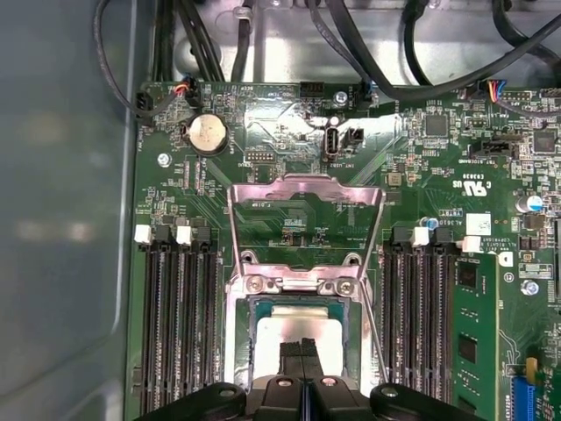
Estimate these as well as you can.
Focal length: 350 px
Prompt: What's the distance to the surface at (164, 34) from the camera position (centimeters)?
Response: Depth: 20.8cm.

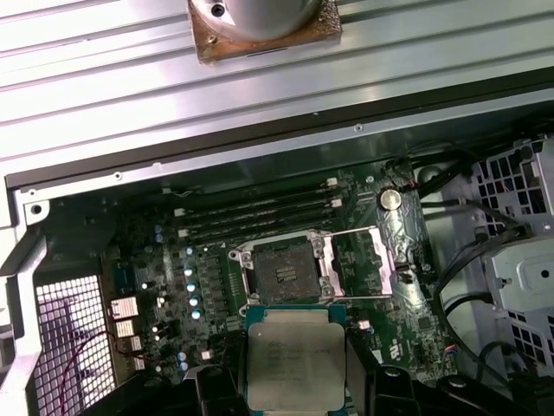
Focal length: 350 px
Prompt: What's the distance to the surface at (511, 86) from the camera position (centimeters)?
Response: Depth: 18.9cm.

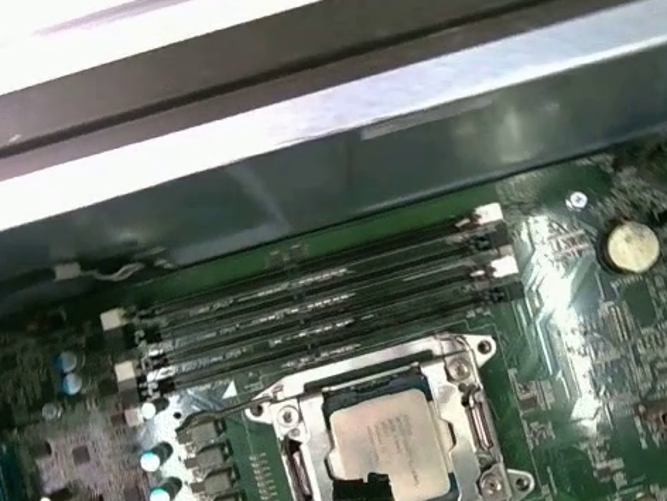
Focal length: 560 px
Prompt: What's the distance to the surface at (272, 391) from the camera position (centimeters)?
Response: Depth: 22.1cm.

